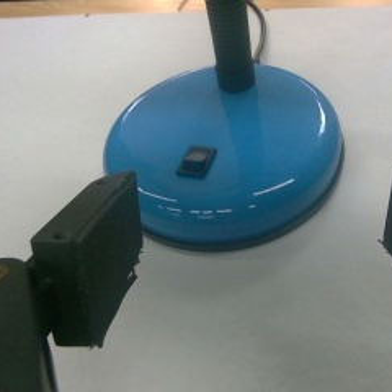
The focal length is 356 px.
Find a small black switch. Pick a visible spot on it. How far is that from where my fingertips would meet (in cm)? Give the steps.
Where the fingertips would meet: pixel (266, 216), depth ≈ 11.2 cm
Small black switch: pixel (195, 160), depth ≈ 18.1 cm
Forward = object depth − fingertip depth = 18.1 − 11.2 = 6.9 cm
Right of the fingertips ≈ -3.1 cm
Down from the fingertips ≈ -2.4 cm
Total distance = √(forward² + right² + down²) = √(6.9² + (-3.1)² + (-2.4)²) = 7.9 cm
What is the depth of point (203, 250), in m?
0.179
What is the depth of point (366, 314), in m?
0.152
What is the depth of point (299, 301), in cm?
15.8
